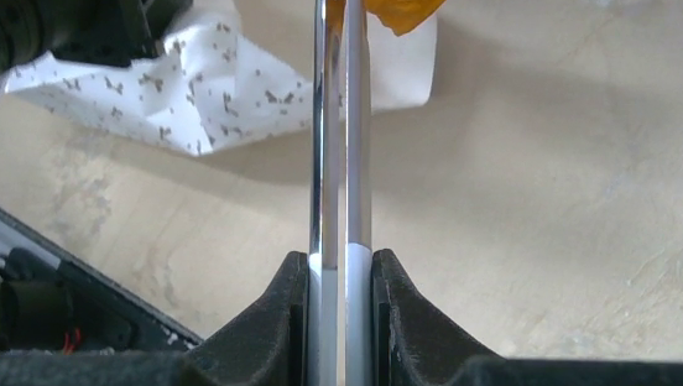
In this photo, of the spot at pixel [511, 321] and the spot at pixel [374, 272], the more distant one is the spot at pixel [511, 321].
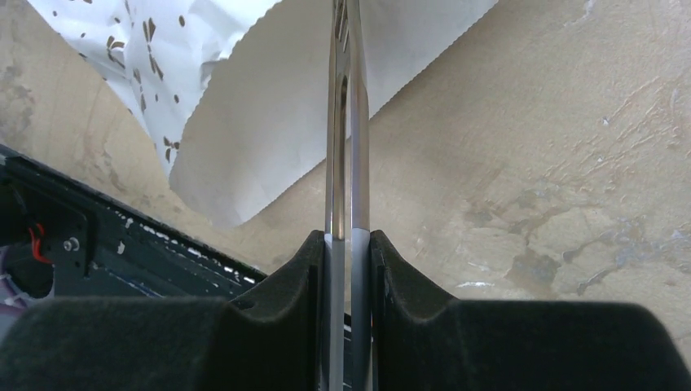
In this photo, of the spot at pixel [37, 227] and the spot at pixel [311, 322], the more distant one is the spot at pixel [37, 227].
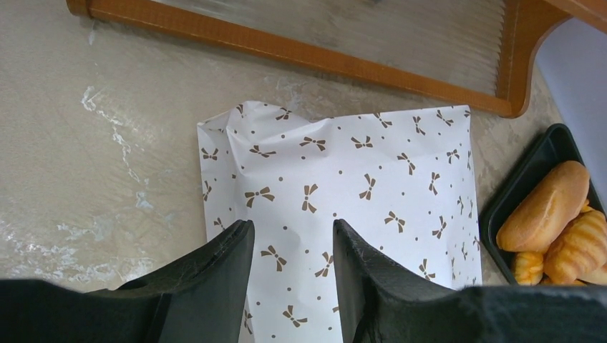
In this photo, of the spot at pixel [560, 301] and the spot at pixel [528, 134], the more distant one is the spot at pixel [528, 134].
